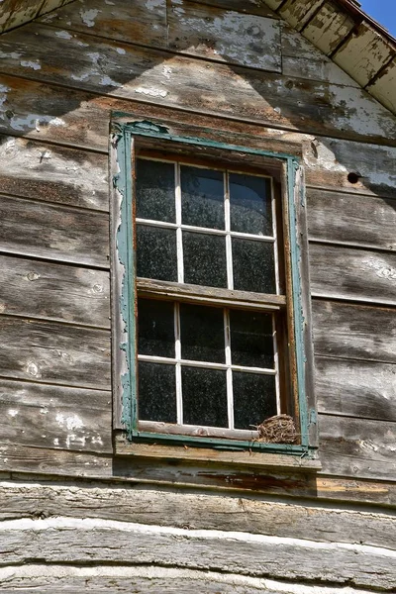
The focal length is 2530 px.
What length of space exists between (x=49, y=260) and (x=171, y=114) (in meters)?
1.77

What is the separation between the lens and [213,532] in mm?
12742

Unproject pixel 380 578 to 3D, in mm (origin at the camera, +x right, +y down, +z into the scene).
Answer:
(948, 1461, 13125)

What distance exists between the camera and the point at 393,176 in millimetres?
15500

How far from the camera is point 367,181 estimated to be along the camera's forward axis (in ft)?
50.2

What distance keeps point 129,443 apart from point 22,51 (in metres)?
2.71

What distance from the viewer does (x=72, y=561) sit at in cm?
1204

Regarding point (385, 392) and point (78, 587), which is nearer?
point (78, 587)

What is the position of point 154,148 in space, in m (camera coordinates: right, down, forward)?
(-0.25, -0.85, 14.47)

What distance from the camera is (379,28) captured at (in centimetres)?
1522

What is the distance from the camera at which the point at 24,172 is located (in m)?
13.6

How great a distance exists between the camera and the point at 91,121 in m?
14.3

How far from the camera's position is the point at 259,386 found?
13906 mm

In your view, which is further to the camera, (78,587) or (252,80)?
(252,80)

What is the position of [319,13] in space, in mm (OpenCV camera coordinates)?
(744, -1741, 15523)

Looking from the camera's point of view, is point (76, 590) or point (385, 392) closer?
point (76, 590)

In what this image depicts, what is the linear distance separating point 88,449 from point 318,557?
53.7 inches

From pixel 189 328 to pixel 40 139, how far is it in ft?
4.34

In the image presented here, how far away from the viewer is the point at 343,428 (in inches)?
543

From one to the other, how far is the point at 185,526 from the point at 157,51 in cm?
356

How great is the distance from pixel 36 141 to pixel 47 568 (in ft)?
9.41
